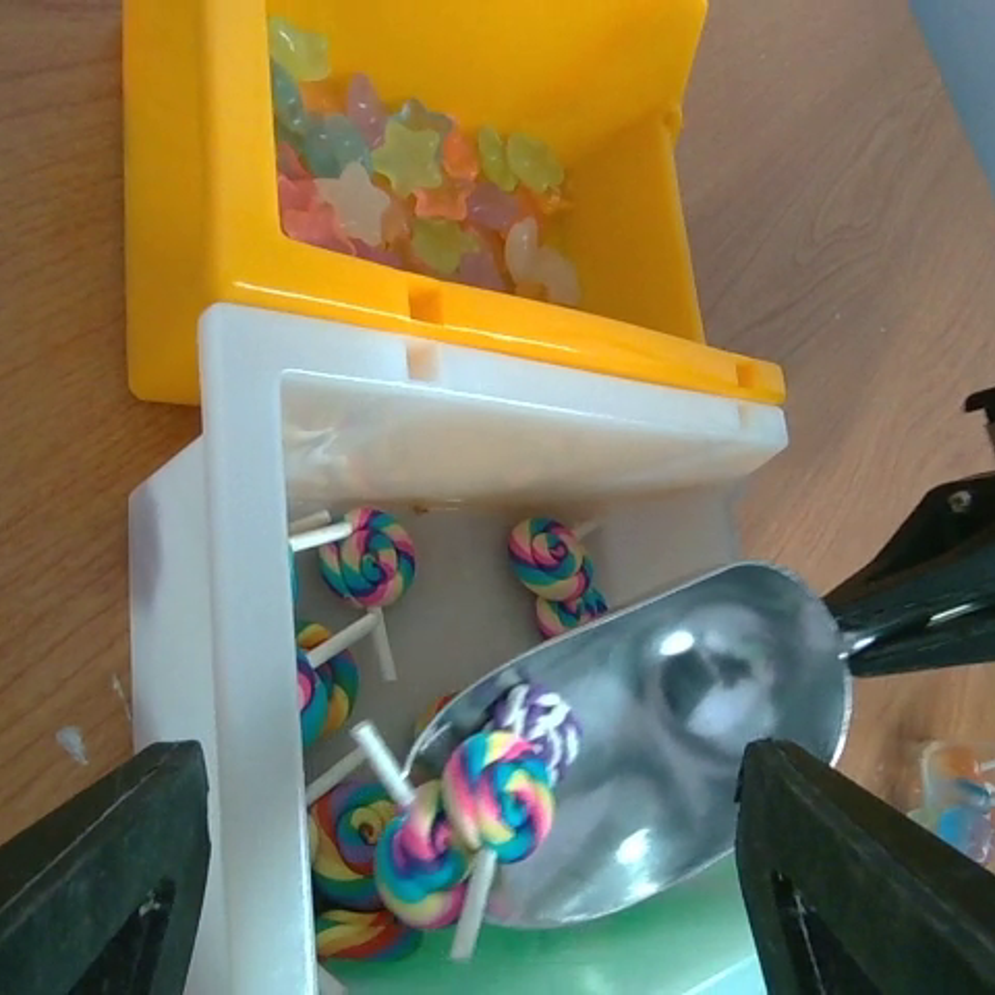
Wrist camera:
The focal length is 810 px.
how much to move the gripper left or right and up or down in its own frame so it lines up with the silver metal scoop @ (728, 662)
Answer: Right 0.059 m, down 0.042 m.
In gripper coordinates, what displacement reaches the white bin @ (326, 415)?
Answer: Left 0.025 m, up 0.028 m, forward 0.055 m.
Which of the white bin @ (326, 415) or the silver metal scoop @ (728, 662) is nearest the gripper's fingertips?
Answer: The white bin.
